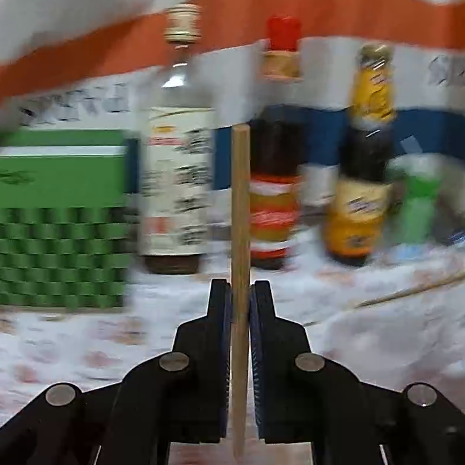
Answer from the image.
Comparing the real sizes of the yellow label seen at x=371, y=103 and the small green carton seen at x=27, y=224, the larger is the small green carton.
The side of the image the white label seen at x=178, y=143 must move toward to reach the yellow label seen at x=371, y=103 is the right.
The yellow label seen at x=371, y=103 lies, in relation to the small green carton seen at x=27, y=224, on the right side of it in the image.
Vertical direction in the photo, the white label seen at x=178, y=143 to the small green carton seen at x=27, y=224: down.
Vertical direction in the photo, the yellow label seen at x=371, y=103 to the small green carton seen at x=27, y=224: down.
